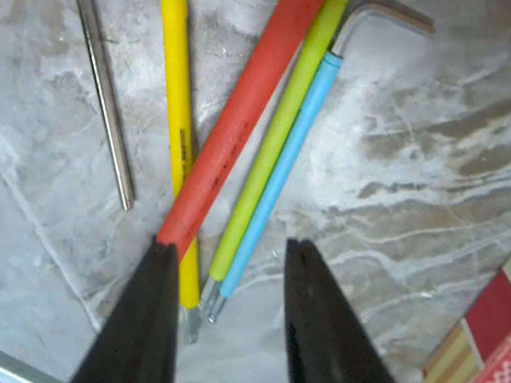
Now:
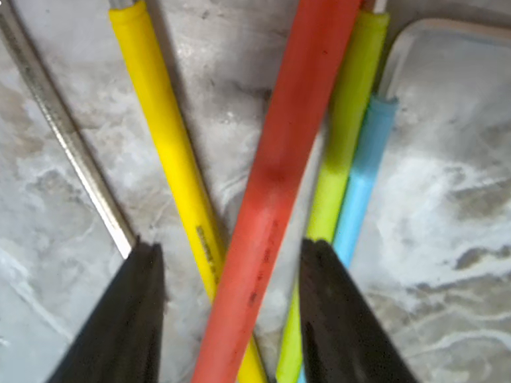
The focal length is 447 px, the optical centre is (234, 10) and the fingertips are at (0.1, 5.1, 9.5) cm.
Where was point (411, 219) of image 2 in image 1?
[335, 153]
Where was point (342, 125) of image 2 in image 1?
[303, 69]
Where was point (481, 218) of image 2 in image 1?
[382, 159]
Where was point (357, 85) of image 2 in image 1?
[318, 43]
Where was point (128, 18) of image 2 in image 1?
out of view
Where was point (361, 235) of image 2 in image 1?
[297, 161]
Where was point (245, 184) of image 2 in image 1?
[222, 107]
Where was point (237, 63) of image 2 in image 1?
[238, 12]
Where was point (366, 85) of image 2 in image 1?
[324, 45]
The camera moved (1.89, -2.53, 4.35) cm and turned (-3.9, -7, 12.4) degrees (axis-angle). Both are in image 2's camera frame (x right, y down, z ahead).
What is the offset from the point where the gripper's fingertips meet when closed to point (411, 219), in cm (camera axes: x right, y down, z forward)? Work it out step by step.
Match in image 1: (335, 153)
Lens distortion: small
Corrected for the turn = (335, 153) rotated by (3.9, 7, -12.4) degrees = (418, 94)
Parallax in y = 94 - 219 = -125 px
Pixels from centre = 94 - 10 = 84 px
Depth = (focal length * move down - pixels from centre * move ahead) / parallax = (447 * (-2.53) - 84 * 4.35) / (-125) = (-1130.91 - 365.4) / (-125) = -1496.31 / (-125) = 12.0 cm
Right of the camera: about 4.8 cm
Down from the camera: about 5.3 cm
From the fingertips = (right, down, depth) - fingertips = (4.8, 5.3, 12.0) - (0.1, 5.1, 9.5) = (4.7, 0.2, 2.5) cm
Would closing now pinch that exact spot? no
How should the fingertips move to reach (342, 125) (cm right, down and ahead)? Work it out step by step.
Match in image 1: (303, 69)
Lens distortion: small
Corrected for the turn = (303, 69) rotated by (3.9, 7, -12.4) degrees = (367, 17)
Parallax in y = 17 - 125 = -108 px
Pixels from centre = 17 - 10 = 7 px
Depth = (focal length * move down - pixels from centre * move ahead) / parallax = (447 * (-2.53) - 7 * 4.35) / (-108) = (-1130.91 - 30.45) / (-108) = -1161.36 / (-108) = 10.8 cm
Right of the camera: about 2.6 cm
Down from the camera: about 2.6 cm
From the fingertips = (right, down, depth) - fingertips = (2.6, 2.6, 10.8) - (0.1, 5.1, 9.5) = (2.5, -2.5, 1.3) cm
Would closing now pinch that exact spot? no
